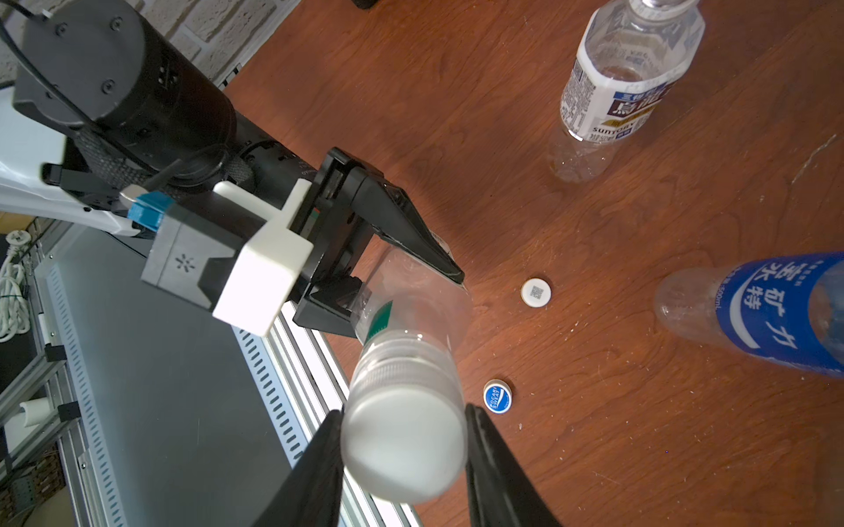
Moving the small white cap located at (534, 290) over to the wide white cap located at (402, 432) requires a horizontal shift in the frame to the left.
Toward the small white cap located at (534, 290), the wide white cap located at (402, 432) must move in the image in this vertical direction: up.
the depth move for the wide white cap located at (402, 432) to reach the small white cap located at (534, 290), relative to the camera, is farther
